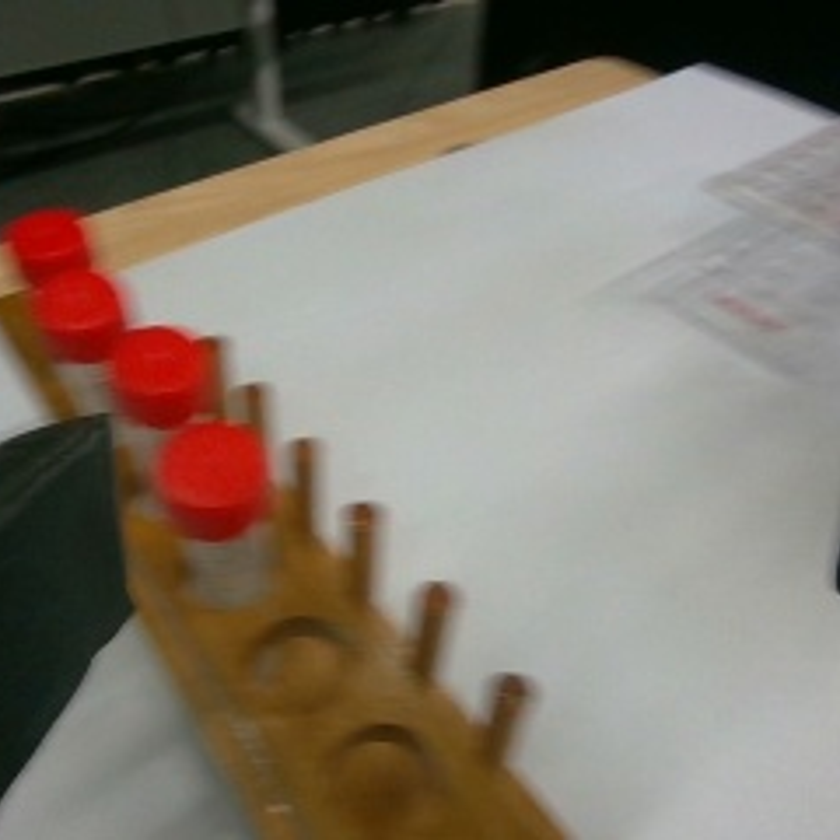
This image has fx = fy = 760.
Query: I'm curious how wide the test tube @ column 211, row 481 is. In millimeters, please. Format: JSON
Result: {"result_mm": 18}
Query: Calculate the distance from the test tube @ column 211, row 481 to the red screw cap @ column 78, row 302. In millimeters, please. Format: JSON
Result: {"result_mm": 61}
